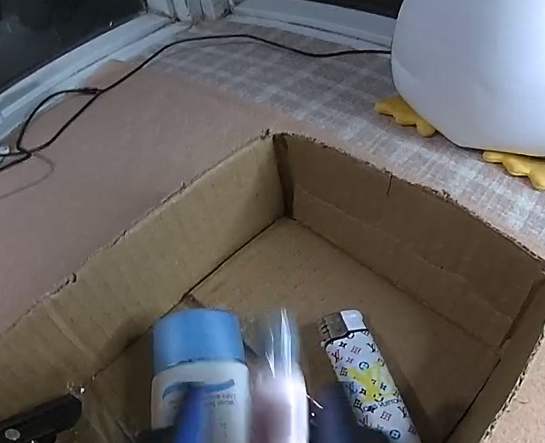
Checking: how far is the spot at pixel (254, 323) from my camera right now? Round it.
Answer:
22 cm
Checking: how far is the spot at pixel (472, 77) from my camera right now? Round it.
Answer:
26 cm
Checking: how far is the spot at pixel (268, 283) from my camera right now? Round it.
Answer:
24 cm
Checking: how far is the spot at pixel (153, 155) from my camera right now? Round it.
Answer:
35 cm
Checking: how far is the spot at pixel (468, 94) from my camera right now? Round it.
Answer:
27 cm
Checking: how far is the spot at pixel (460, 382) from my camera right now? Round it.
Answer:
18 cm
